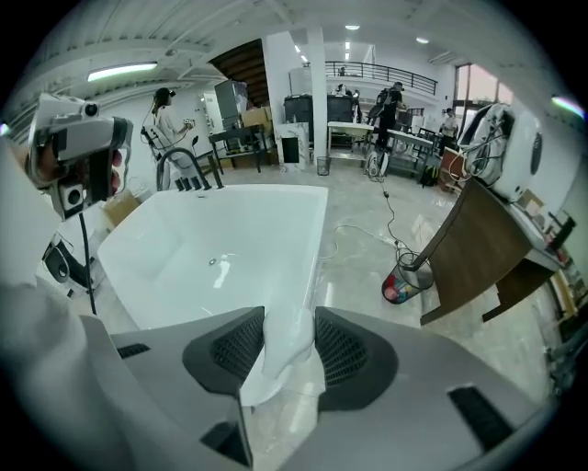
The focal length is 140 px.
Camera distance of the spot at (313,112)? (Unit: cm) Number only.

195.9

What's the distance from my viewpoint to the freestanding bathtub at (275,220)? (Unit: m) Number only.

0.710

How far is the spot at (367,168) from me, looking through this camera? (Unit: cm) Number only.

202.6

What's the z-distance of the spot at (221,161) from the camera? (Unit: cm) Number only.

292.4

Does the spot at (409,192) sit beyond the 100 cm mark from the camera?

Yes.

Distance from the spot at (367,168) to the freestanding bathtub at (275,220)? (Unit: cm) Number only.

222.5

